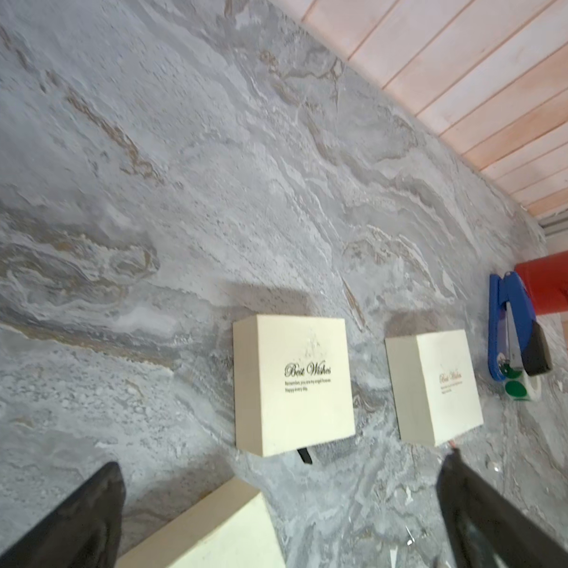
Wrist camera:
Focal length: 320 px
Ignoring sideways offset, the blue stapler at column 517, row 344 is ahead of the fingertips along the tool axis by 27.8 centimeters.
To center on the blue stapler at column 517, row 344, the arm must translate right.
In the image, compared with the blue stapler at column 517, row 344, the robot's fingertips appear lower.
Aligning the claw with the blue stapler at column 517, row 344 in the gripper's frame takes 31.1 centimeters right and 15.8 centimeters down.
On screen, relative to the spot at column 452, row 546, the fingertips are higher.
